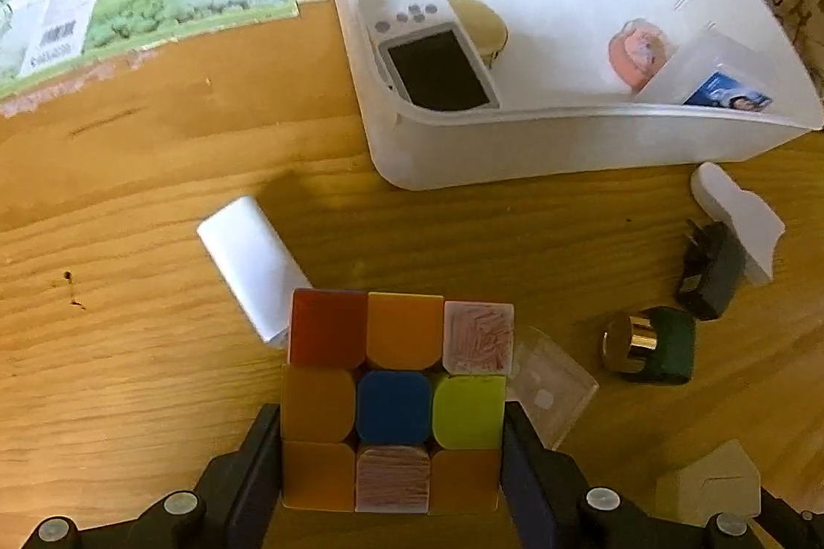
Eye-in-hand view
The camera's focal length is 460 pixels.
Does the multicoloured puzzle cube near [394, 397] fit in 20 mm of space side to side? no
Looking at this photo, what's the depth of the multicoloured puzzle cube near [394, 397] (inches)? 3.9 in
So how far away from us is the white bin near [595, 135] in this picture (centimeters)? 17.7 cm
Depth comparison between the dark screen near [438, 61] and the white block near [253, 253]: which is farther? the dark screen
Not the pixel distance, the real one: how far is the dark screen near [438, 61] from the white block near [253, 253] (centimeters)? 13.3 cm
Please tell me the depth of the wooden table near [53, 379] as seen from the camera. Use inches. 7.6 in
